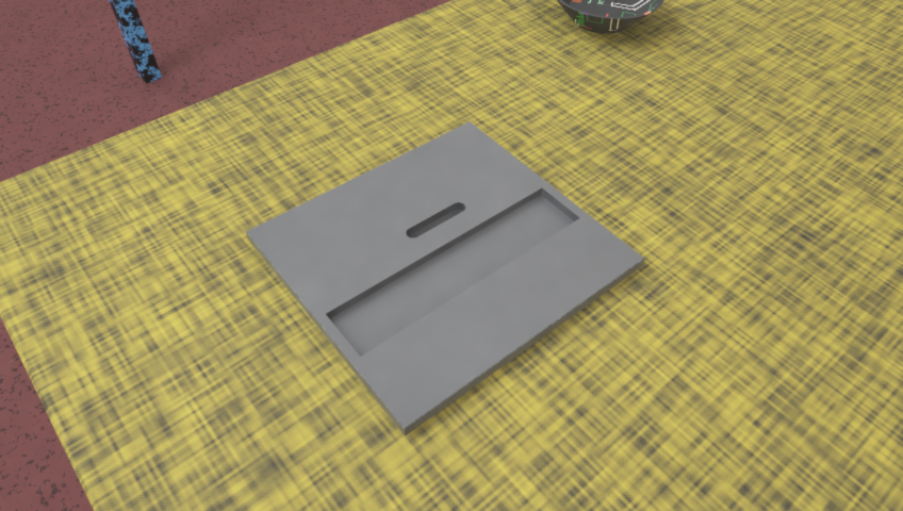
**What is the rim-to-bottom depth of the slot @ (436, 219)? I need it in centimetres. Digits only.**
0.6

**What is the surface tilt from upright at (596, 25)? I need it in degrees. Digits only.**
41

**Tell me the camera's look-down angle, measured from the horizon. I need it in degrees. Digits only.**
49

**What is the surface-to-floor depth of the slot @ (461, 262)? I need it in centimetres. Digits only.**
0.6

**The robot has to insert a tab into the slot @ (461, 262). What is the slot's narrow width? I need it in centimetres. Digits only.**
3.6

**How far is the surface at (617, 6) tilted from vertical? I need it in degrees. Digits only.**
90

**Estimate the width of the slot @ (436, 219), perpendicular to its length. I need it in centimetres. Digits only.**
0.9

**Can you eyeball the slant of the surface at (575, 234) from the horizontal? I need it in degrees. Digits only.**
0

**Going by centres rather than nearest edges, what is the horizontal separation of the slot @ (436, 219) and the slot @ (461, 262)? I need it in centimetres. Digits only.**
3.9

